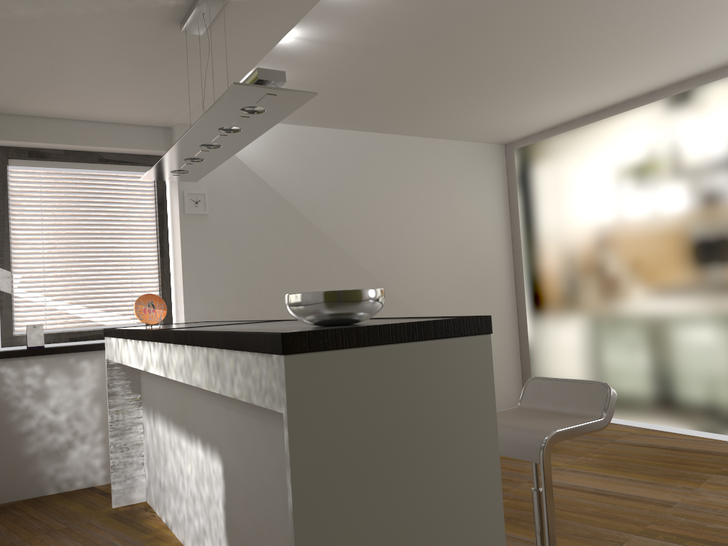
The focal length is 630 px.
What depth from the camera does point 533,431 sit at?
6.85 ft

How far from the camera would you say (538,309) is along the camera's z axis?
6251 millimetres

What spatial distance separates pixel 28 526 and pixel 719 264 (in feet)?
16.3

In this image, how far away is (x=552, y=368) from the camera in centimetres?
611

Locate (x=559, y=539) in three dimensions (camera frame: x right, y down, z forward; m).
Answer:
(0.94, 1.28, 3.04)

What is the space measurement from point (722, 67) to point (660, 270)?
1.58 metres

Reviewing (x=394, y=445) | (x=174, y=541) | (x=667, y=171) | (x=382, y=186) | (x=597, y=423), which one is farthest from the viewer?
(x=382, y=186)

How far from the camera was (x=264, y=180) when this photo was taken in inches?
206

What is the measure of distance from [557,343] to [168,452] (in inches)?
154

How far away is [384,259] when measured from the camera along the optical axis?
5.77 metres

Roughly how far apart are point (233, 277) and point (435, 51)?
7.63 ft

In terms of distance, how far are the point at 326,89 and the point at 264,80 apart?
234 centimetres

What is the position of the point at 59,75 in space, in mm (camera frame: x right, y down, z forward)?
(-1827, -1183, 3781)

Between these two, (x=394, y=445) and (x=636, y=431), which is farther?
(x=636, y=431)

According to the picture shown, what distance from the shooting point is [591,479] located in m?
3.95

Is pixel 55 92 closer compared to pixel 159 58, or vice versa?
pixel 159 58

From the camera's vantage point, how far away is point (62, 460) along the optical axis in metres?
4.44

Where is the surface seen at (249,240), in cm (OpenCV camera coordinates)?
(-93, -26, 513)

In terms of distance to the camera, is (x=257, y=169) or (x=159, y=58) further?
(x=257, y=169)

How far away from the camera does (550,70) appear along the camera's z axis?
4475 mm

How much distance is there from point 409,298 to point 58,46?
3550 mm

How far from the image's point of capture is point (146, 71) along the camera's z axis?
3.80 meters

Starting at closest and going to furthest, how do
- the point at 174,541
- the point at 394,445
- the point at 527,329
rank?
the point at 394,445 < the point at 174,541 < the point at 527,329
